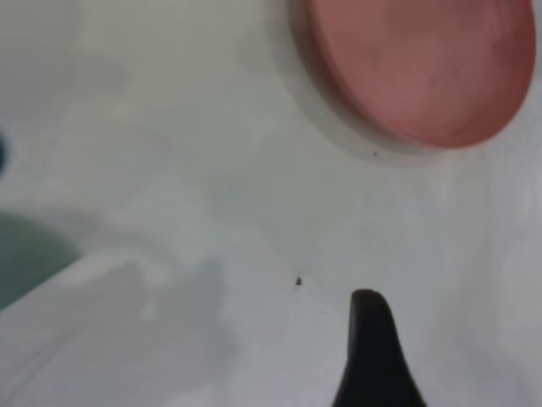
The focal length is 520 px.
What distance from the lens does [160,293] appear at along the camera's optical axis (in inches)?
10.73

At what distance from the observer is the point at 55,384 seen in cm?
24.5

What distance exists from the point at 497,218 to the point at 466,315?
81 mm

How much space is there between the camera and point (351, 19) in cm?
34.5

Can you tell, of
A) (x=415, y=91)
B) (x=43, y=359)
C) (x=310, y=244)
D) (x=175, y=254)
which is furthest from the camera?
(x=415, y=91)

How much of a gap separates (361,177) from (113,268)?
0.17 meters

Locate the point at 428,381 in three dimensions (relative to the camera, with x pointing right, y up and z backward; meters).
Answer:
(0.101, -0.116, -0.351)

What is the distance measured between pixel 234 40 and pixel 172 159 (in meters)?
0.08

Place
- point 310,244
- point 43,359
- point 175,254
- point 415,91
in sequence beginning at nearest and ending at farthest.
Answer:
point 43,359 → point 175,254 → point 310,244 → point 415,91

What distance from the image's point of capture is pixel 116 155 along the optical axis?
0.885ft

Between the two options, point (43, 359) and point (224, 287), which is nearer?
point (43, 359)

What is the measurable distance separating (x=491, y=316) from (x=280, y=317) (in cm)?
17.7

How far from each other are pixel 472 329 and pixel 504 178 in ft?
0.40

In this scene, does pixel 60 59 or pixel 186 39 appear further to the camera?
pixel 186 39

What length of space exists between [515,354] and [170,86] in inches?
12.41

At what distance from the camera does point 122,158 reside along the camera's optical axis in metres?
0.27

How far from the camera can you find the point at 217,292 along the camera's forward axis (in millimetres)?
287

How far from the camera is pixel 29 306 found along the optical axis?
0.24 metres

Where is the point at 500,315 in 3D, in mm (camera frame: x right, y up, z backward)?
(167, -79, -391)

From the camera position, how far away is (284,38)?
0.32 metres

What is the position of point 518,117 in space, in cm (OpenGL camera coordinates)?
(19.7, 7.5, -42.7)

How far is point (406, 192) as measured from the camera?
359 millimetres

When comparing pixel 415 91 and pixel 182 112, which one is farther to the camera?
pixel 415 91
